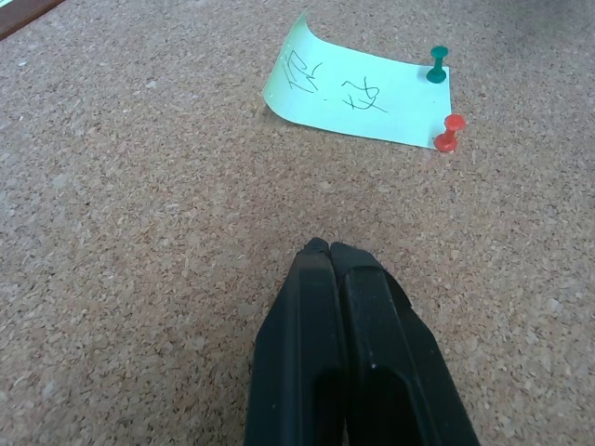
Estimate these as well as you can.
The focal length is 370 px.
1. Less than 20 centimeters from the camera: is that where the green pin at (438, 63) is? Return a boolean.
true
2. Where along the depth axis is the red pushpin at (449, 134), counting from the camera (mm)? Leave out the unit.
128
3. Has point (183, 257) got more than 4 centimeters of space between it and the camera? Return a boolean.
true
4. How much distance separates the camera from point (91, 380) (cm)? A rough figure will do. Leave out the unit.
9
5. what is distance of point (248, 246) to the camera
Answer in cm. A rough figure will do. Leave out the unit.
11
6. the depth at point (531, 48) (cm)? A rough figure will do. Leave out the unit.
17
